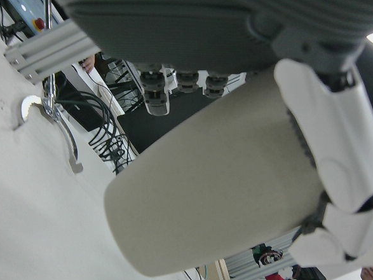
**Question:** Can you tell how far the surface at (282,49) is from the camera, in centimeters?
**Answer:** 7.4 centimeters

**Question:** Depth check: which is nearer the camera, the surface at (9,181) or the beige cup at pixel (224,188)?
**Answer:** the beige cup at pixel (224,188)

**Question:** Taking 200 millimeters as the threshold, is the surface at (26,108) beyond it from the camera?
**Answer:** yes

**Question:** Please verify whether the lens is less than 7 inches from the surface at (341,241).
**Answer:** yes

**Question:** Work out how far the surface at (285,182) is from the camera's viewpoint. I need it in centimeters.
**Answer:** 10.8 centimeters

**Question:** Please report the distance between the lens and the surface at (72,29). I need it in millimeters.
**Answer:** 486 millimeters

